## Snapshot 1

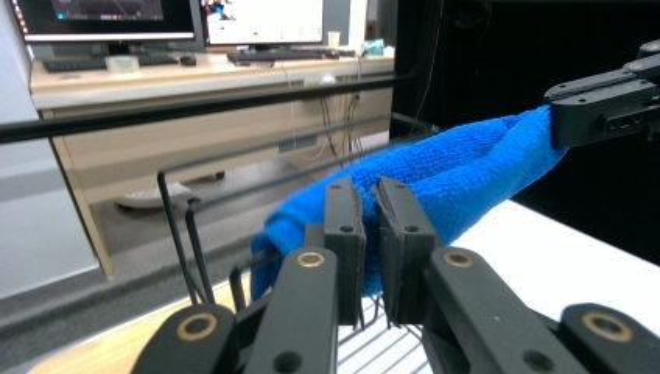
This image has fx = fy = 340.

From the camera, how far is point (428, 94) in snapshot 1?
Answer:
149.0 cm
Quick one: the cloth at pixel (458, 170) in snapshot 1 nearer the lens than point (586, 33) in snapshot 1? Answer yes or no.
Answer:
Yes
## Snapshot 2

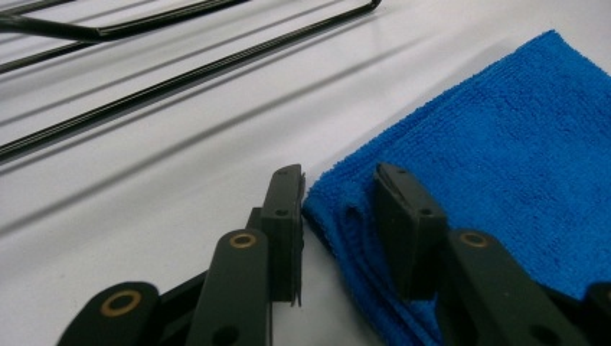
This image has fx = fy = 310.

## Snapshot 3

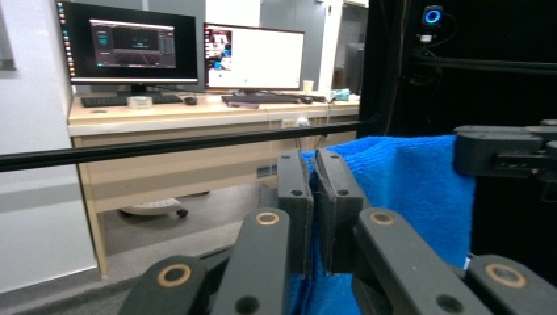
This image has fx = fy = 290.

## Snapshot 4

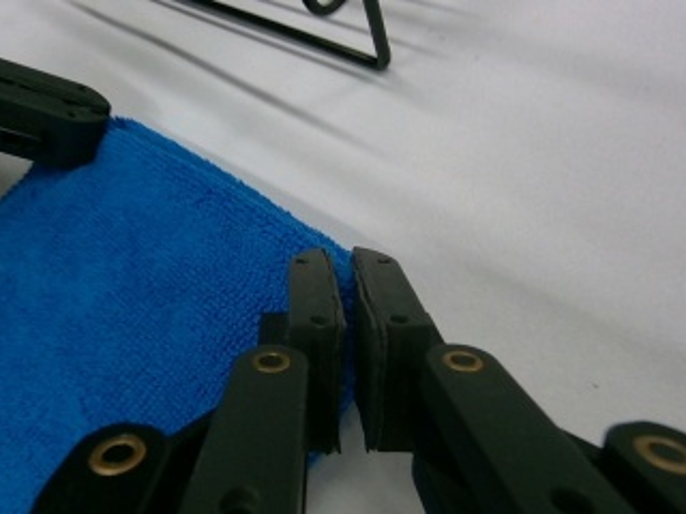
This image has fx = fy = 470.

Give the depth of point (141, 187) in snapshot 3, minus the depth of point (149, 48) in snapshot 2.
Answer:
115.7 cm
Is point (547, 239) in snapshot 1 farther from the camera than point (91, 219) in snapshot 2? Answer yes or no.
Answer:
Yes
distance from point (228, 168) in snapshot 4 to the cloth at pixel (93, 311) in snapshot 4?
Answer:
6.3 cm
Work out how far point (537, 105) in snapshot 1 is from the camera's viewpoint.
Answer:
128.3 cm
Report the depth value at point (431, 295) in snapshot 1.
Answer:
7.0 cm
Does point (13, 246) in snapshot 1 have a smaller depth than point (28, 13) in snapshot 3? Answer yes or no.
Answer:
No
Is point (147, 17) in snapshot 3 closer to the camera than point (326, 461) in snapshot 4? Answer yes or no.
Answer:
No
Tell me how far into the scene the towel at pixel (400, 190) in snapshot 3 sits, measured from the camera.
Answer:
16.3 cm
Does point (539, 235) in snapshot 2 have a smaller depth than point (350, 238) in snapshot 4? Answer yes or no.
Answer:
Yes
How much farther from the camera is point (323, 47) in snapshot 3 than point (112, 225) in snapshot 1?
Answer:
353.6 cm
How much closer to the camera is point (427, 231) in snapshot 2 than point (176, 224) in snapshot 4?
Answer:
6.2 cm
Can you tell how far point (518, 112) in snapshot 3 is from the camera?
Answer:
110.6 cm
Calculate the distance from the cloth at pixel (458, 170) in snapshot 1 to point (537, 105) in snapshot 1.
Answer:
140.0 cm
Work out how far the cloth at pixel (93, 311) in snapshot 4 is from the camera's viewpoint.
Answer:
12.3 cm
